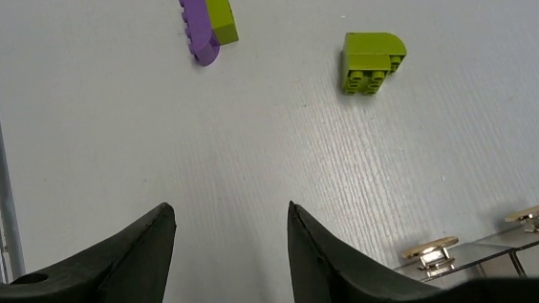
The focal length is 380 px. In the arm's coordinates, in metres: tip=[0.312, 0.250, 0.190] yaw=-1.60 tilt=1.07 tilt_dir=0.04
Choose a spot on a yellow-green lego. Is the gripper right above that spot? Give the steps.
Yellow-green lego: pixel (219, 7)
Spot straight below the gripper: (264, 227)
Error right in the image ≈ -0.036 m
Error up in the image ≈ 0.187 m
Image right, in the arm's axes = (cos(yaw), sin(yaw)) = (cos(-1.60), sin(-1.60)) = (-0.029, -1.000)
Image up, in the arm's axes = (-sin(yaw), cos(yaw)) = (1.000, -0.029)
Move = error right · image right + error up · image up = -0.036 · (-0.029, -1.000) + 0.187 · (1.000, -0.029) = (0.188, 0.031) m
Goal = tip + move = (0.312, 0.250) + (0.188, 0.031) = (0.500, 0.281) m
Distance to move = √(0.188² + 0.031²) = 0.191 m
Lined up (within 0.02 m)? 0.191 ≥ 0.02, so no
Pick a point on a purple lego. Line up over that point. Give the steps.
Purple lego: pixel (204, 46)
Spot straight below the gripper: (264, 227)
Error right in the image ≈ -0.049 m
Error up in the image ≈ 0.153 m
Image right, in the arm's axes = (cos(yaw), sin(yaw)) = (cos(-1.60), sin(-1.60)) = (-0.029, -1.000)
Image up, in the arm's axes = (-sin(yaw), cos(yaw)) = (1.000, -0.029)
Move = error right · image right + error up · image up = -0.049 · (-0.029, -1.000) + 0.153 · (1.000, -0.029) = (0.154, 0.045) m
Goal = tip + move = (0.312, 0.250) + (0.154, 0.045) = (0.466, 0.295) m
Distance to move = √(0.154² + 0.045²) = 0.160 m
Lined up already (within 0.02 m)? 0.160 ≥ 0.02, so no
